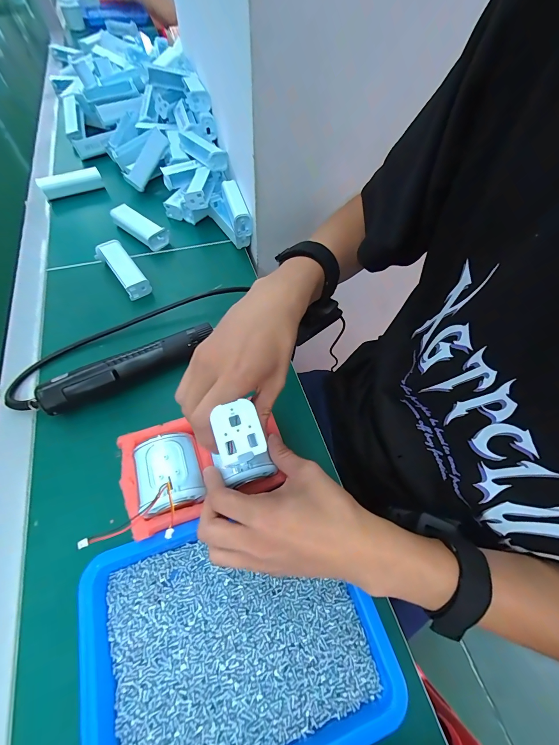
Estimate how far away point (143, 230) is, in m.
0.48
